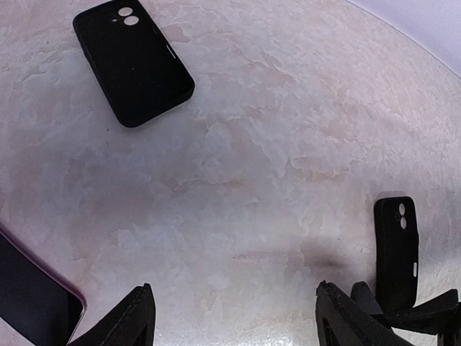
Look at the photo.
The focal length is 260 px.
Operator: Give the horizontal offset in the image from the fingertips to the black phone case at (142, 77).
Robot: Left: 8.1 centimetres.
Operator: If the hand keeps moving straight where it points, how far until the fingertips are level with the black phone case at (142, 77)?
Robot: 16.6 centimetres.
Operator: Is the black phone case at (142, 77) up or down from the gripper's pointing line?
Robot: Up.
